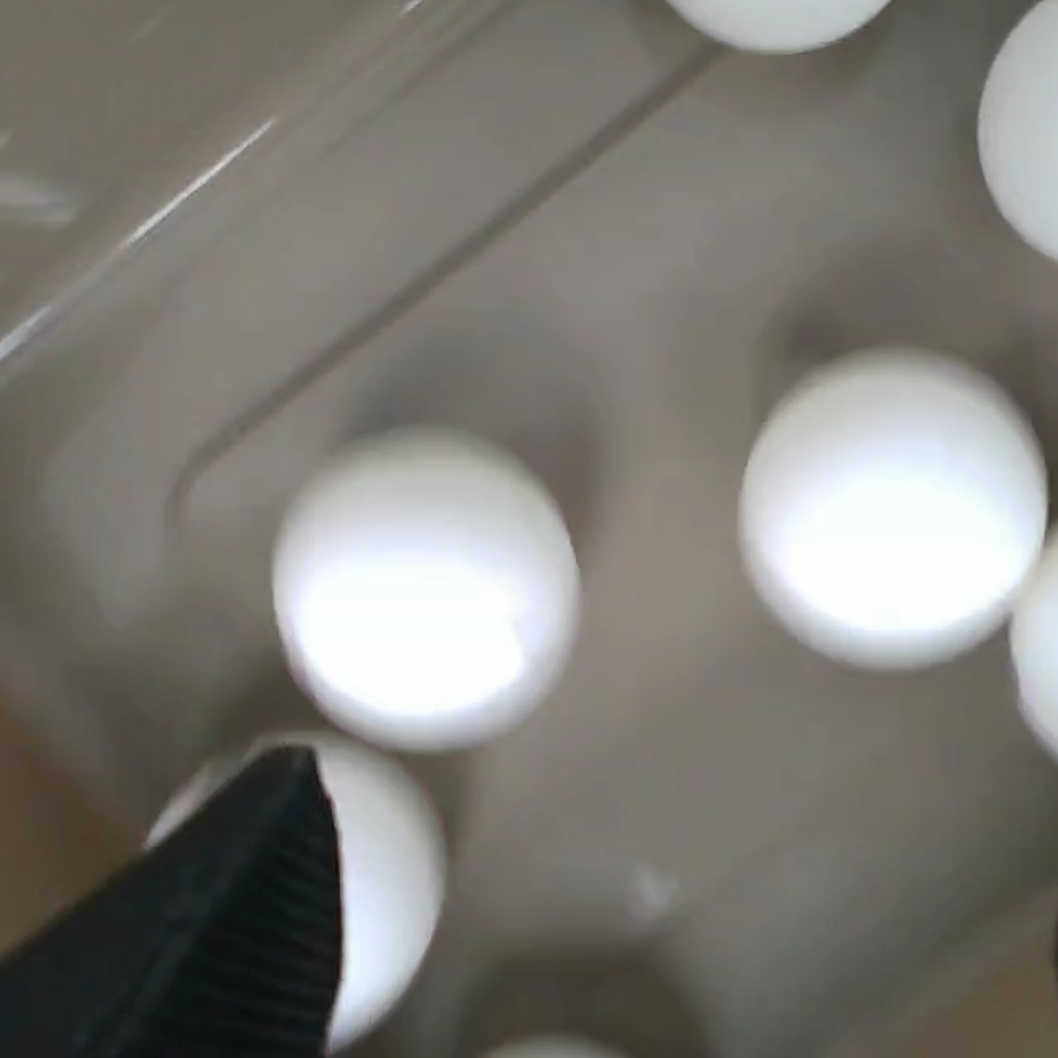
Question: Along the viewing direction, how far away is the ball at (892, 505)?
Answer: 18.8 centimetres

Question: The ball at (892, 505) width?
Answer: 3.9 centimetres

